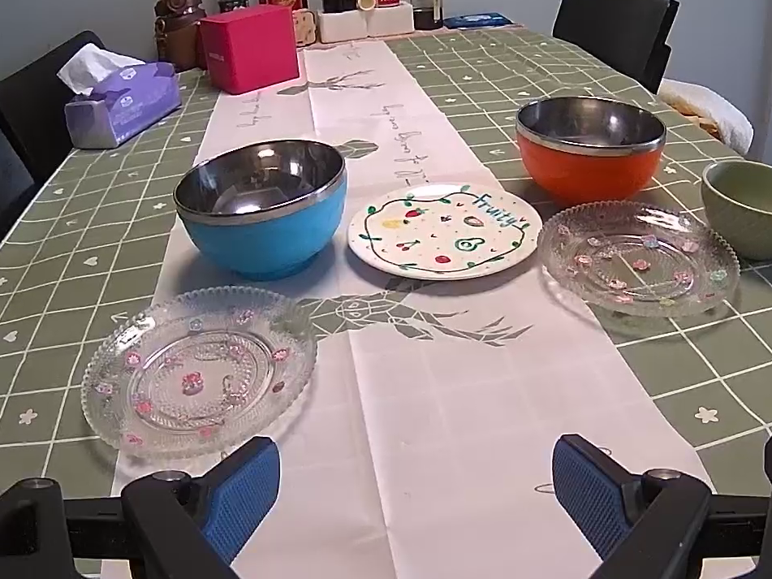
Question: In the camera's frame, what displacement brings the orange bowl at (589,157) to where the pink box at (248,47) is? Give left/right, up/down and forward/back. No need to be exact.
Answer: left: 38cm; up: 27cm; forward: 39cm

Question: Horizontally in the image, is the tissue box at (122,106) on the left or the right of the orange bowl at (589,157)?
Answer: left

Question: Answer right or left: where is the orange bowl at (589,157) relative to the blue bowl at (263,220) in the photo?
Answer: right

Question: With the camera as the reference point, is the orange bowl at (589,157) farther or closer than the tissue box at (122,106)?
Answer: closer

